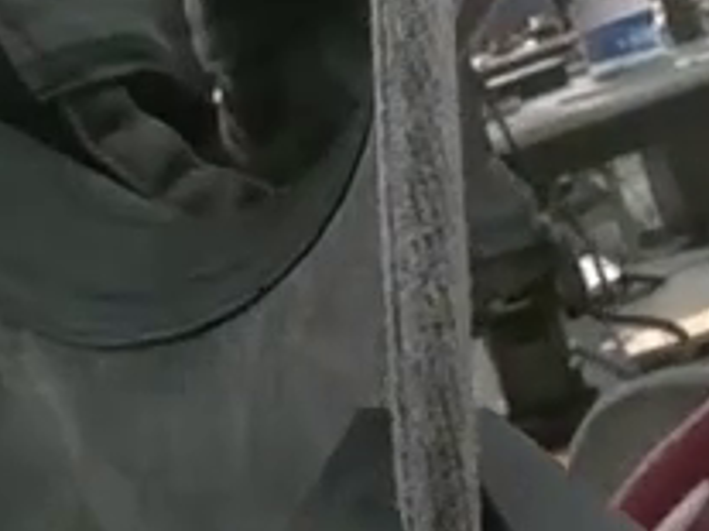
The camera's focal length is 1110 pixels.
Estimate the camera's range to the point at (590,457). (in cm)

It's about 58.5 cm away.

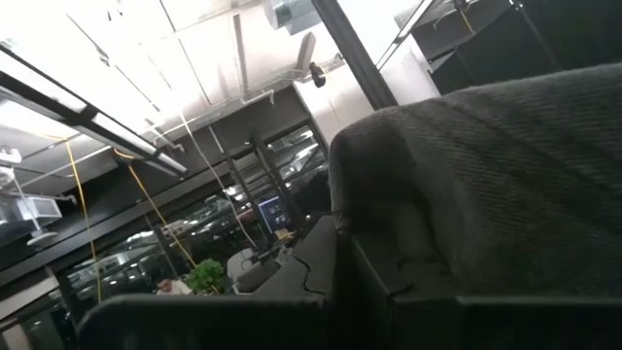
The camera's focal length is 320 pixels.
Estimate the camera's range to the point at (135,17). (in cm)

It's about 228.9 cm away.

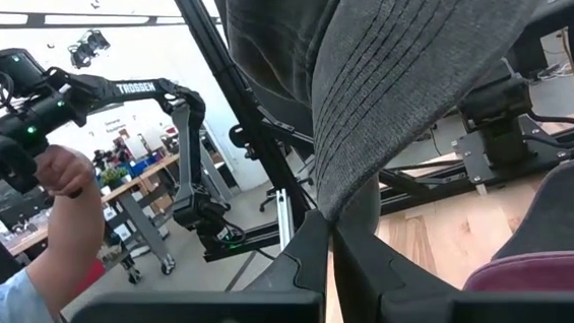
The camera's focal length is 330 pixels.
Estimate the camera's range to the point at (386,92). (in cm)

It's about 9.7 cm away.

